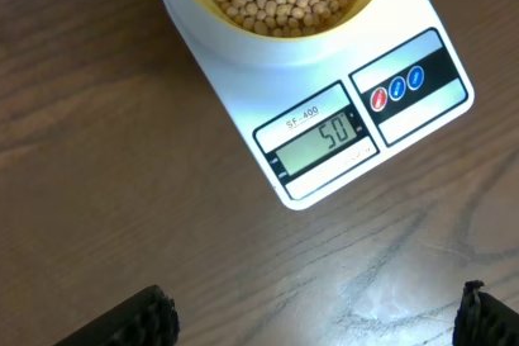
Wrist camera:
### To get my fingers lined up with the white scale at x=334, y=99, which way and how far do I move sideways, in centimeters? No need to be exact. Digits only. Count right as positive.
1

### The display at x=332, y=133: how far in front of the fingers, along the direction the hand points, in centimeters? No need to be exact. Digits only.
18

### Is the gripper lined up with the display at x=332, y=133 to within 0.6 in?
no

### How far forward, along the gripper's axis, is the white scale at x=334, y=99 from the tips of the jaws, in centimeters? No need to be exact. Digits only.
19

